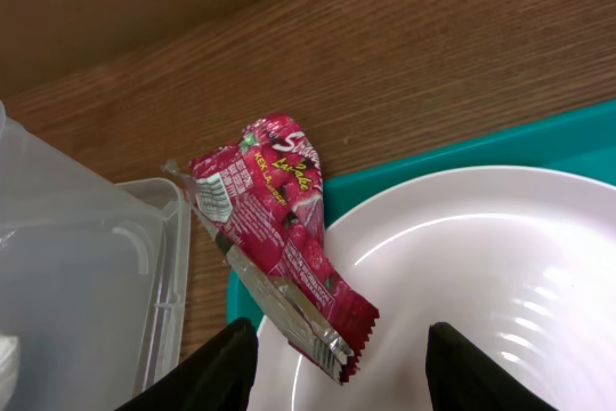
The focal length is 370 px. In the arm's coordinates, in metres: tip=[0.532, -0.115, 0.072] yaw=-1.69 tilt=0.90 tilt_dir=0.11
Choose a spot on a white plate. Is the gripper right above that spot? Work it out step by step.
White plate: pixel (525, 298)
Where the gripper would land: (383, 348)
Error right in the image ~ 0.057 m
Error up in the image ~ 0.018 m
Image right, in the arm's axes = (cos(yaw), sin(yaw)) = (cos(-1.69), sin(-1.69)) = (-0.119, -0.993)
Image up, in the arm's axes = (-sin(yaw), cos(yaw)) = (0.993, -0.119)
Move = error right * image right + error up * image up = 0.057 * (-0.119, -0.993) + 0.018 * (0.993, -0.119) = (0.011, -0.059) m
New position = tip + move = (0.532, -0.115) + (0.011, -0.059) = (0.543, -0.174) m
Distance to move = sqrt(0.011**2 + (-0.059)**2) = 0.060 m
Lined up (within 0.02 m)? 0.060 >= 0.02, so no
